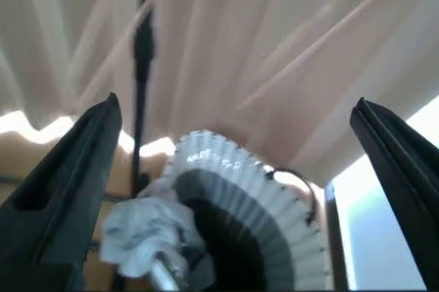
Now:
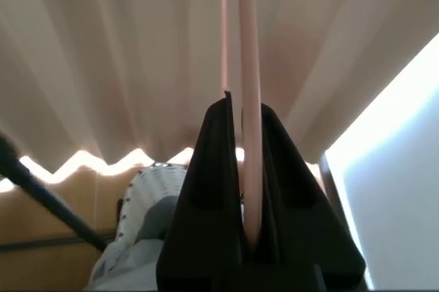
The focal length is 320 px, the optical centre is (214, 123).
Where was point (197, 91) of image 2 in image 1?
[240, 89]
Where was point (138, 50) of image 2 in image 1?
[209, 35]
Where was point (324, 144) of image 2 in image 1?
[336, 170]
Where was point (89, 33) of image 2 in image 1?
[179, 9]
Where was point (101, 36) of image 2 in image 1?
[186, 14]
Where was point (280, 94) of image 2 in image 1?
[308, 112]
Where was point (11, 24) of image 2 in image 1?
out of view
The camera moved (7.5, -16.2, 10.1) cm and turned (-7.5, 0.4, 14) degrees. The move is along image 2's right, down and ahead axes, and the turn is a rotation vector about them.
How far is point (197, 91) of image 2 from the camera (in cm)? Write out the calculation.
Same point in image 1: (240, 89)
Lens distortion: small
Without the rotation = (240, 89) rotated by (7.5, -0.4, -14) degrees = (224, 41)
Shift in y = 41 − 91 = -50 px
Pixels from centre = 41 − 123 = -82 px
Depth = (focal length × move down − pixels from centre × move ahead) ÷ shift = (320 × (-16.2) − (-82) × 10.1) ÷ (-50) = (-5184 − (-828.2)) ÷ (-50) = -4355.8 ÷ (-50) = 87.1 cm
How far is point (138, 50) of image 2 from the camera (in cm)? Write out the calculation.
Same point in image 1: (209, 35)
Lens distortion: small
Without the rotation = (209, 35) rotated by (7.5, -0.4, -14) degrees = (179, -7)
Shift in y = -7 − 50 = -57 px
Pixels from centre = -7 − 123 = -130 px
Depth = (focal length × move down − pixels from centre × move ahead) ÷ shift = (320 × (-16.2) − (-130) × 10.1) ÷ (-57) = (-5184 − (-1313)) ÷ (-57) = -3871 ÷ (-57) = 67.9 cm
